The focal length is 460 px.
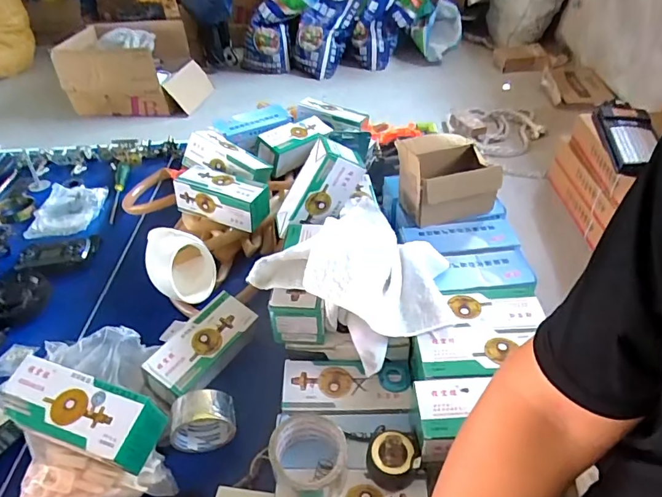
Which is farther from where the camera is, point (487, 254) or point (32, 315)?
point (32, 315)

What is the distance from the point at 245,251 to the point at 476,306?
481 mm

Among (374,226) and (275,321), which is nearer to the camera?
(275,321)

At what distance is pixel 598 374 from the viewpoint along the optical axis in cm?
29.3

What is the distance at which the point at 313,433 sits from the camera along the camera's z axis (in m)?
0.587

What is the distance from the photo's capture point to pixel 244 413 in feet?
2.288

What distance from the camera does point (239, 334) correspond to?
74.4cm

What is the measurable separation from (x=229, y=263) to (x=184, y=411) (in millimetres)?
358

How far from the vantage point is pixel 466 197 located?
0.772 meters

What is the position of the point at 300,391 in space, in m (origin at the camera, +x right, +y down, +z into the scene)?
(-0.043, 0.198, 0.640)

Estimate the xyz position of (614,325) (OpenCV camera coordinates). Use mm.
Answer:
(174, 47, 283)

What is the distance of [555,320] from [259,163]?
762 millimetres

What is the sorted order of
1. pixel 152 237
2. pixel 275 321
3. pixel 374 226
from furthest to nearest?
1. pixel 152 237
2. pixel 374 226
3. pixel 275 321

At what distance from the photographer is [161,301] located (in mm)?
885

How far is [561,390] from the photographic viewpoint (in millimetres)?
317

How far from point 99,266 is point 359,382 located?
0.670 m

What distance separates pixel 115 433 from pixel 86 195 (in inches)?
30.78

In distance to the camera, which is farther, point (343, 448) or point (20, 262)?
point (20, 262)

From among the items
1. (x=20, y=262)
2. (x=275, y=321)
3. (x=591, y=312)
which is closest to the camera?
(x=591, y=312)

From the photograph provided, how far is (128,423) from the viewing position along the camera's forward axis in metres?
0.542

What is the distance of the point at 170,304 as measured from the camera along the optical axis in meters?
0.868

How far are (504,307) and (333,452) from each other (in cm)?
30.8

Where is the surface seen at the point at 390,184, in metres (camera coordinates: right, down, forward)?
(0.120, -0.128, 0.927)
